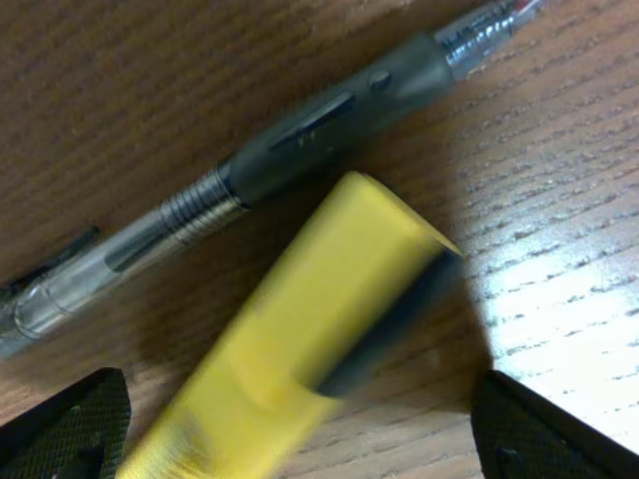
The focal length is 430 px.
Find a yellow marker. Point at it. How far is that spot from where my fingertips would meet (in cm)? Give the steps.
Where the fingertips would meet: pixel (293, 393), depth ≈ 9.5 cm
Yellow marker: pixel (369, 261), depth ≈ 7.1 cm
Forward = object depth - fingertip depth = 7.1 - 9.5 = -2.4 cm
Right of the fingertips ≈ 1.3 cm
Down from the fingertips ≈ -3.0 cm
Distance = sqrt(forward^2 + right^2 + down^2) = sqrt((-2.4)^2 + 1.3^2 + (-3.0)^2) = 4.1 cm
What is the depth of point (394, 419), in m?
0.101
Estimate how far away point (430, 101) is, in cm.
7.7
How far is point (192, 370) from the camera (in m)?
0.101
